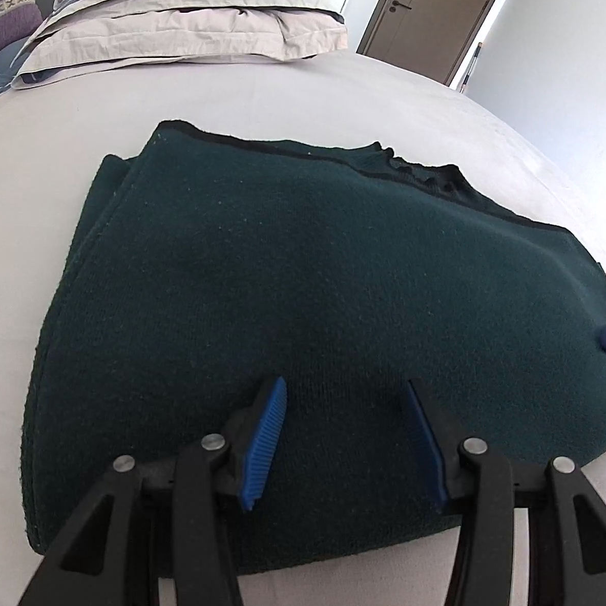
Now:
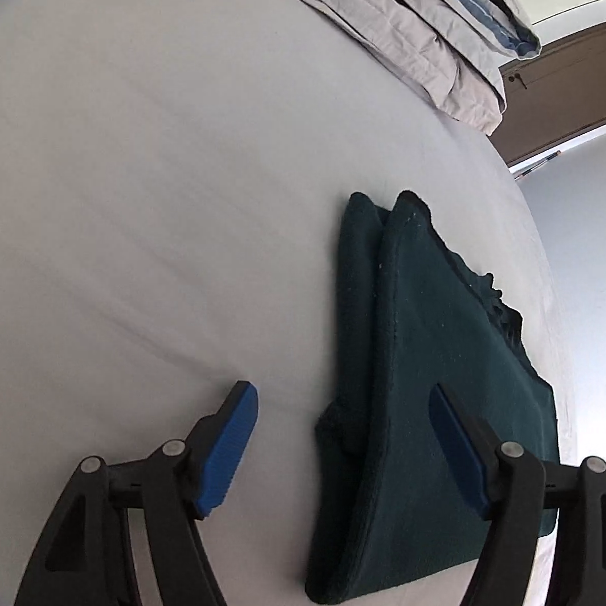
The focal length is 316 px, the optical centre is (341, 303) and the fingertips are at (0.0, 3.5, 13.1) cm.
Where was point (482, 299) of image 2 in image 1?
[356, 164]
